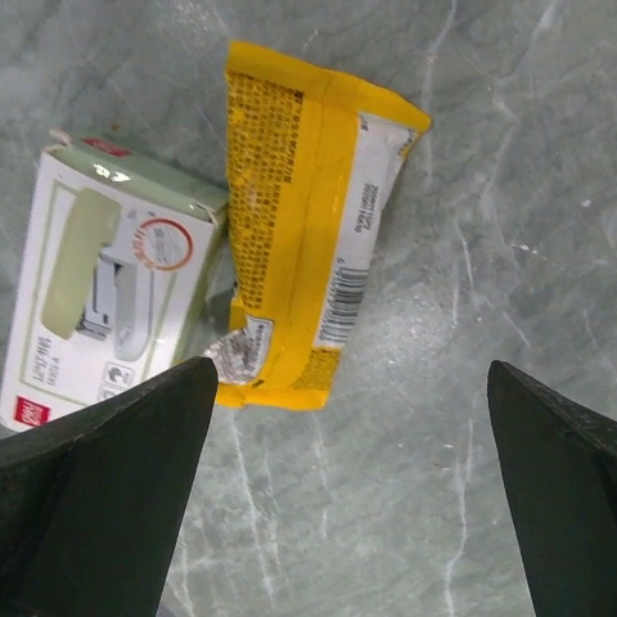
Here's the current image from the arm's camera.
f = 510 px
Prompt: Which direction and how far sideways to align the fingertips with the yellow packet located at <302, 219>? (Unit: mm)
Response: left: 23

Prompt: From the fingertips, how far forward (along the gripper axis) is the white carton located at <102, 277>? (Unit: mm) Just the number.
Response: 27

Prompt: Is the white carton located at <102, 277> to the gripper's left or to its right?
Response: left

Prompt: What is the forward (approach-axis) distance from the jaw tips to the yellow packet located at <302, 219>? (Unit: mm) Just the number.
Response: 43

